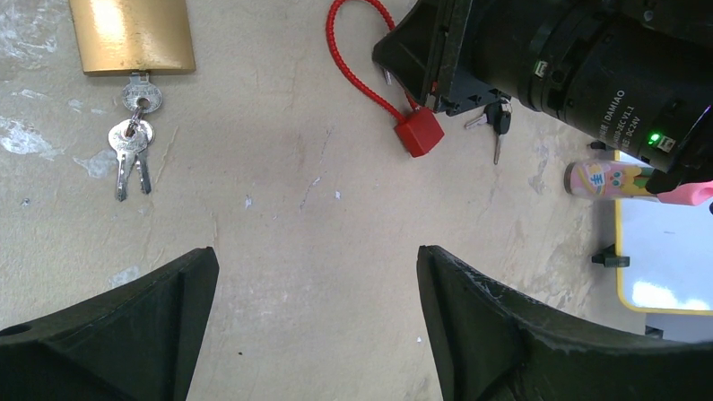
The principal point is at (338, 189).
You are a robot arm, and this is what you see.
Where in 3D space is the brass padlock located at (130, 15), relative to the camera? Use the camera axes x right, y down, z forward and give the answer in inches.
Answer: (-4.3, -3.6, 7.9)
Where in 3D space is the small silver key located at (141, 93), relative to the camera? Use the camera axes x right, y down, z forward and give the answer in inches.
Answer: (-4.3, -2.1, 8.4)
